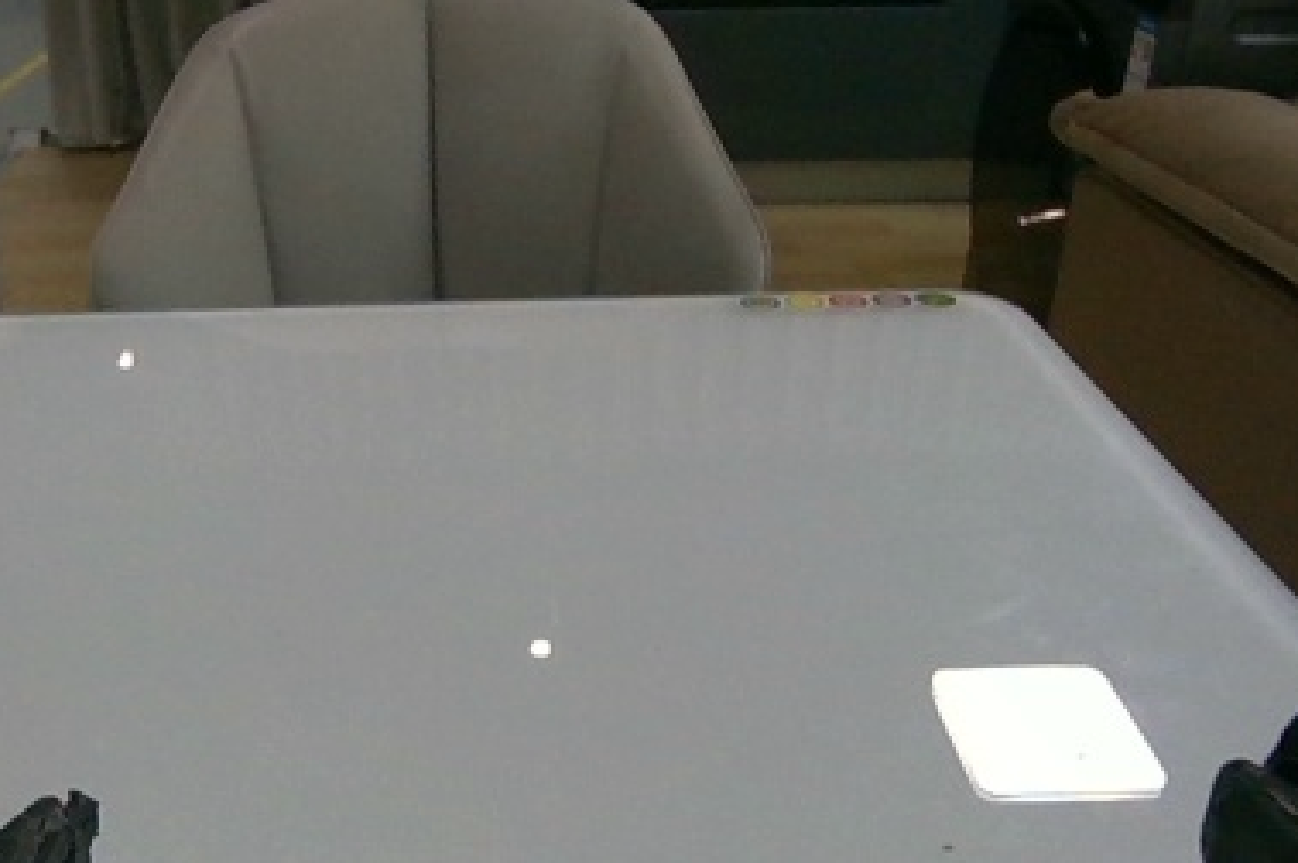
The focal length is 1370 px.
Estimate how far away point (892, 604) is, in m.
0.590
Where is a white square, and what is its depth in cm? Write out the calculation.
Location: (1039, 727)
Endpoints: (950, 732), (1142, 732)
Apparent span = 1142 − 950 = 192 px
Actual span ≈ 7.3 cm
Distance from the camera = focal length × actual span / apparent span = 1370 × 7.3 / 192 = 52.1 cm
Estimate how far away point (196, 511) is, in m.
0.663
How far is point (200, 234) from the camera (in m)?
0.944
